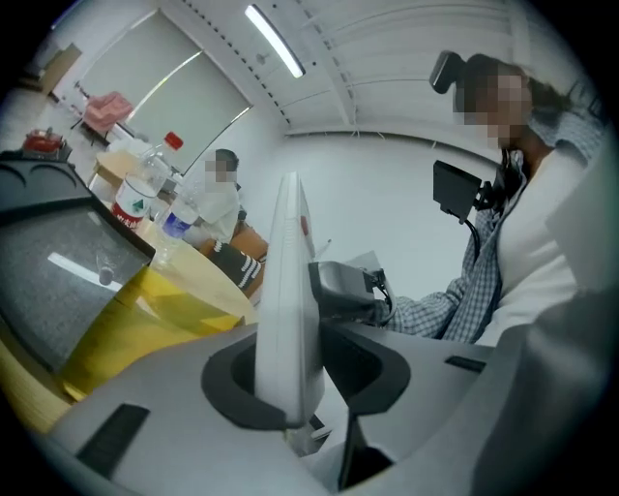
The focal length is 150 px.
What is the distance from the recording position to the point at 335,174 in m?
1.71

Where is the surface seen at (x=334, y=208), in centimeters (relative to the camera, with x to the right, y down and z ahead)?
(27.8, -40.3, 148.3)

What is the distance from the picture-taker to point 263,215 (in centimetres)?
206.5

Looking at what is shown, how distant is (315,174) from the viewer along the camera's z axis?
188.7 centimetres

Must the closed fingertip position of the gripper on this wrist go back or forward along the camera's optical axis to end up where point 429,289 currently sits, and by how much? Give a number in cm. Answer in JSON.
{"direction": "forward", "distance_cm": 69.4}

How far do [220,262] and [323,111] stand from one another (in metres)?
2.85

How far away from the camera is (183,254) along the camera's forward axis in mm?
337

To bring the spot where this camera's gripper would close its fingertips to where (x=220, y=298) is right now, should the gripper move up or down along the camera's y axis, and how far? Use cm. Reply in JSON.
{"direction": "down", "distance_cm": 7.5}

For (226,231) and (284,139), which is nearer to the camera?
(226,231)

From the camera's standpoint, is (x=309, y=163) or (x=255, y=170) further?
(x=255, y=170)

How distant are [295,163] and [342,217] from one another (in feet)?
5.17

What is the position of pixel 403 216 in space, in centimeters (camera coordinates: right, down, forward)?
(81.1, -26.1, 109.2)

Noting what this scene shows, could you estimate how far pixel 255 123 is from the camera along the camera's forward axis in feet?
8.52

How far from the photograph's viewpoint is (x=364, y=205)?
4.333 feet

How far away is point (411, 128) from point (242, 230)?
2340 millimetres

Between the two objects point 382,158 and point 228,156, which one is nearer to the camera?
point 228,156

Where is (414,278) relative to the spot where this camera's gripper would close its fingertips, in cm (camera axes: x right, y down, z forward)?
(74.1, 16.5, 77.3)

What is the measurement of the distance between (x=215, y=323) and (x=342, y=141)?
2.59m

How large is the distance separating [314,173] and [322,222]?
0.88m

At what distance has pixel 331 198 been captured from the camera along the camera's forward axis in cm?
156.7

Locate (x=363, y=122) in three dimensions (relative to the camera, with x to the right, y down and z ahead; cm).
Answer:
(78.7, -176.6, 162.5)

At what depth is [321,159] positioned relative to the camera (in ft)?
6.56

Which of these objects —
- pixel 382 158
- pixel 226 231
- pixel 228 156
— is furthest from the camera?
pixel 382 158

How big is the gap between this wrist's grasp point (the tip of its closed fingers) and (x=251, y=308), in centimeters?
36.7

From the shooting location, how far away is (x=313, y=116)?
89.16 inches

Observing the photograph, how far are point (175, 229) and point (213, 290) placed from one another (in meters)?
0.18

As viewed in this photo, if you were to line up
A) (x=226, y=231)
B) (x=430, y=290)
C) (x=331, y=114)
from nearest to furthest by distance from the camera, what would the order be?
(x=430, y=290)
(x=226, y=231)
(x=331, y=114)
